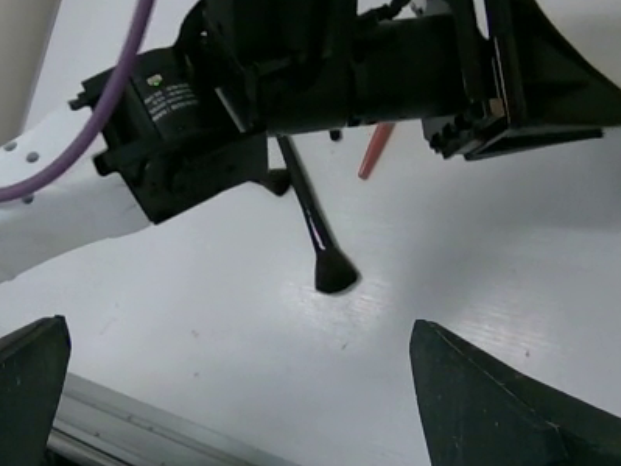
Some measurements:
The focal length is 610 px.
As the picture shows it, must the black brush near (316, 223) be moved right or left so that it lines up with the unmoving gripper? left
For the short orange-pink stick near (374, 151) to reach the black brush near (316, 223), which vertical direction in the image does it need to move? down
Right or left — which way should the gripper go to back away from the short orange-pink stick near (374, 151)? left
